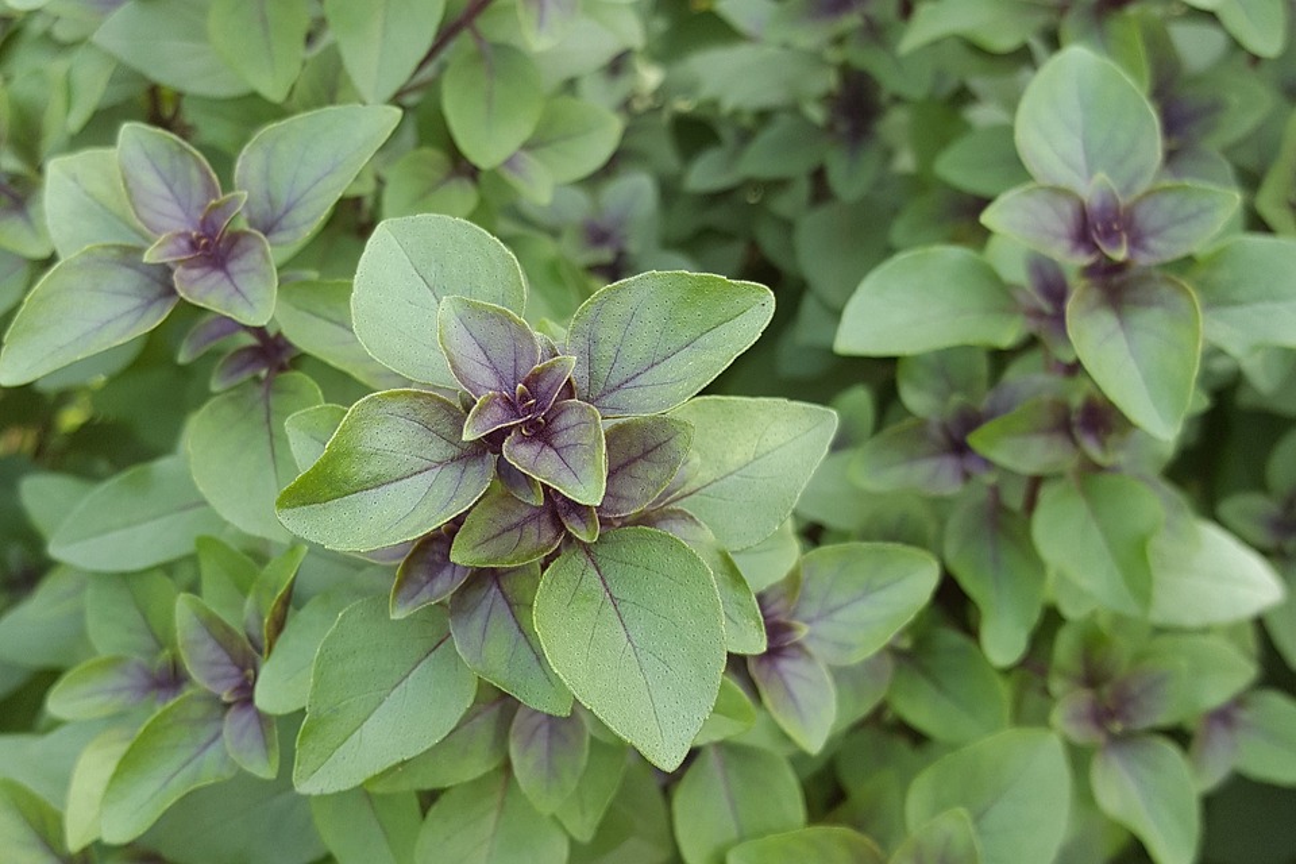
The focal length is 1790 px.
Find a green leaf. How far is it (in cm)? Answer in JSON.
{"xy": [637, 636], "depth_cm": 29.4}
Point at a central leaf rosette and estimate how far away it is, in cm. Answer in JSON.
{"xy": [556, 485], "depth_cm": 28.6}
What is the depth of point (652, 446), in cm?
30.3
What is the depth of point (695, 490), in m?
0.331
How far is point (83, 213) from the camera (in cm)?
37.9
